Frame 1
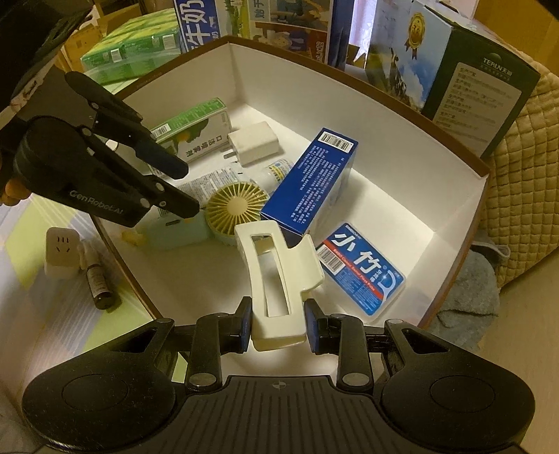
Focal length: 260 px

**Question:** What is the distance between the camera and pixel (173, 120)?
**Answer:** ~26.8 cm

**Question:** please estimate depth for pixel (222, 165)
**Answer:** ~30.7 cm

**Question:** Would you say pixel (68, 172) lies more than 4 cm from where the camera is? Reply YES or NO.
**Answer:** YES

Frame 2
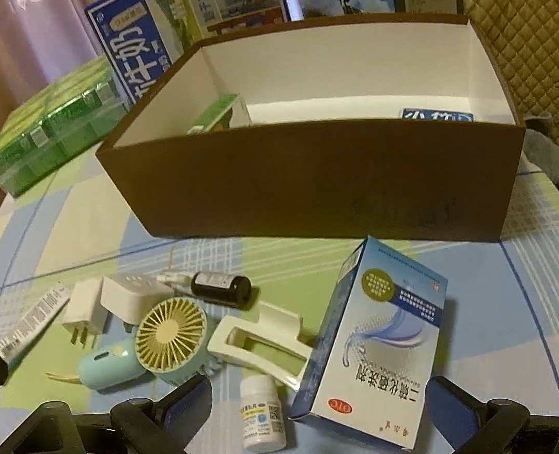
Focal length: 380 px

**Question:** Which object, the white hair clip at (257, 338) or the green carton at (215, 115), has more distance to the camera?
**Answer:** the green carton

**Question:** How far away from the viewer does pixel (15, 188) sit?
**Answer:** ~57.5 cm

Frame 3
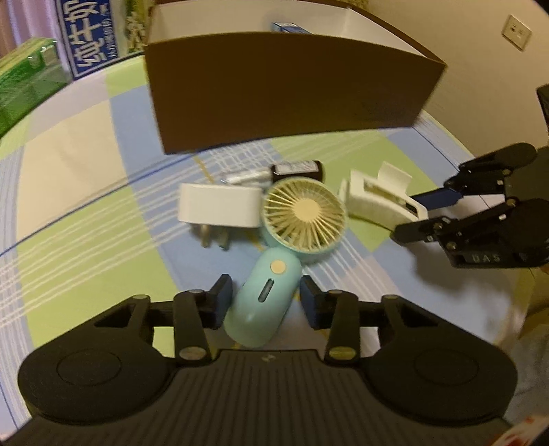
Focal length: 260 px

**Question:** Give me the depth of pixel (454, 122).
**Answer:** ~67.8 cm

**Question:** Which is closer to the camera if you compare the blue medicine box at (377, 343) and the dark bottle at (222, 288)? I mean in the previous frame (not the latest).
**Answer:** the blue medicine box

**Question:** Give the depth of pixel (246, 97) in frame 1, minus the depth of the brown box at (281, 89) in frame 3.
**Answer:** 12.7 cm

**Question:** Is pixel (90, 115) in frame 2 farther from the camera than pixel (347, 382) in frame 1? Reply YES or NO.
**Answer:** YES

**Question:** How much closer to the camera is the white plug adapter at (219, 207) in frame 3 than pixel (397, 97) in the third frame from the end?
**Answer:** 10.7 cm

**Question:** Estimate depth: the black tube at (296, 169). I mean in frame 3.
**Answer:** ~21.5 cm

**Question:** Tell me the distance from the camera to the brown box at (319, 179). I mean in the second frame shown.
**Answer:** ~28.8 cm

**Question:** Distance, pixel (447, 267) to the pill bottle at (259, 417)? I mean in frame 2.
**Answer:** ~18.4 cm

